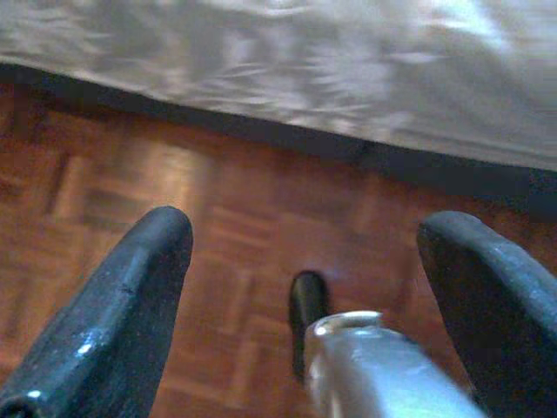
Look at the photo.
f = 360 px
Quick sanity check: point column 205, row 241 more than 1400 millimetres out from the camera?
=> No.
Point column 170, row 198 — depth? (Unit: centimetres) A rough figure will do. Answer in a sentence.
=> Point column 170, row 198 has a depth from the camera of 70 centimetres.
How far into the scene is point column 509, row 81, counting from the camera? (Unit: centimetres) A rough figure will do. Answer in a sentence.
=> The distance from the camera to point column 509, row 81 is 27 centimetres.
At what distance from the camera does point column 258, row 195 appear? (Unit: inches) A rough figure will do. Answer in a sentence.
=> The distance between the lens and point column 258, row 195 is 27 inches.
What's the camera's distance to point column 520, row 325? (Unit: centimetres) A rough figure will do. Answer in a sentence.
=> The distance from the camera to point column 520, row 325 is 6 centimetres.
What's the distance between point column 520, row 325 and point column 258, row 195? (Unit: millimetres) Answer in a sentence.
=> A straight line from point column 520, row 325 to point column 258, row 195 would be 636 millimetres long.
